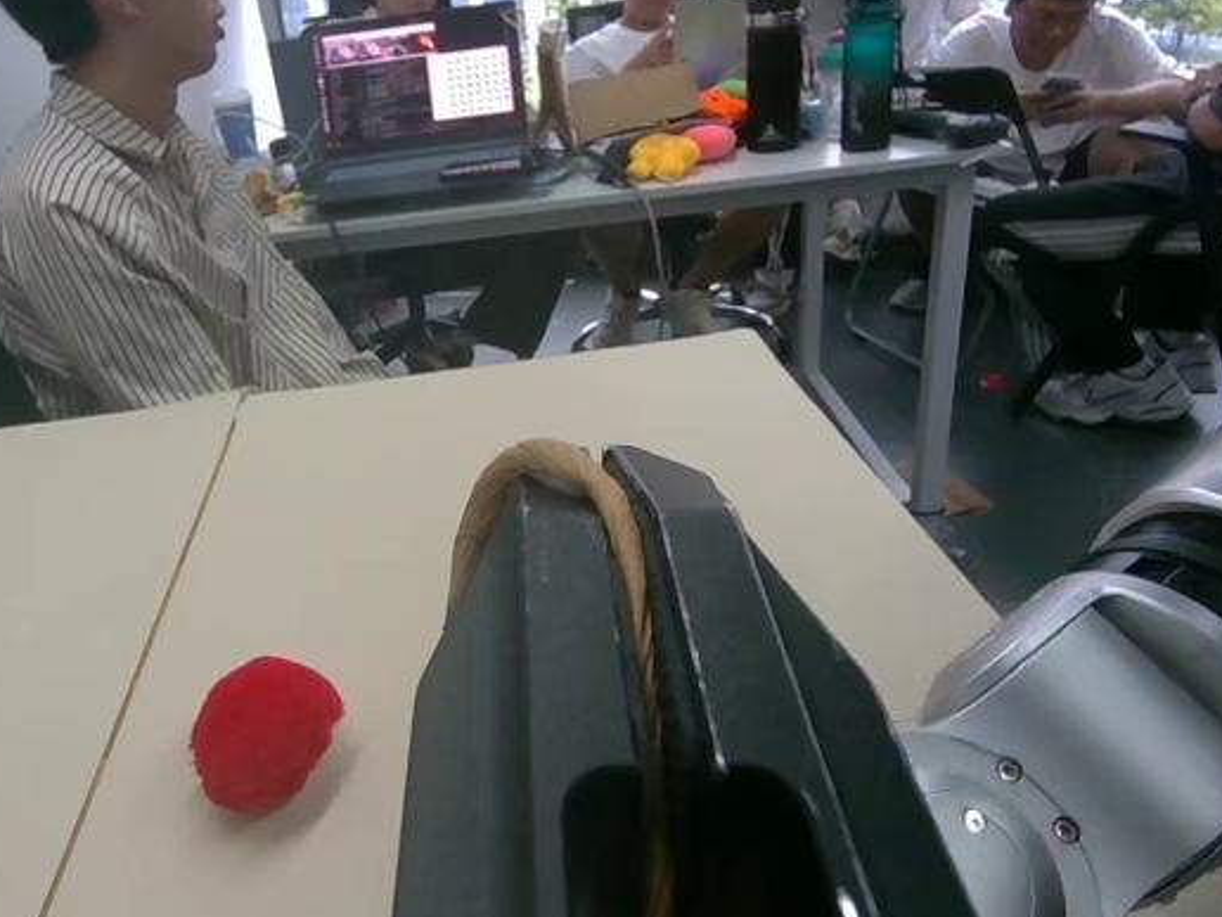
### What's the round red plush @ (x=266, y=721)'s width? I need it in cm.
Edge to edge, the round red plush @ (x=266, y=721) spans 5.2 centimetres.

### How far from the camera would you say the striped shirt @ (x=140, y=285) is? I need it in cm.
Seen from the camera, the striped shirt @ (x=140, y=285) lies at a depth of 87.8 centimetres.

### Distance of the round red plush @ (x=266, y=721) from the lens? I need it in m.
The distance between the lens and the round red plush @ (x=266, y=721) is 0.376 metres.

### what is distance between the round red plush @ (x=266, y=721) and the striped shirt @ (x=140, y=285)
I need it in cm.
The Euclidean distance from the round red plush @ (x=266, y=721) to the striped shirt @ (x=140, y=285) measures 60.8 centimetres.

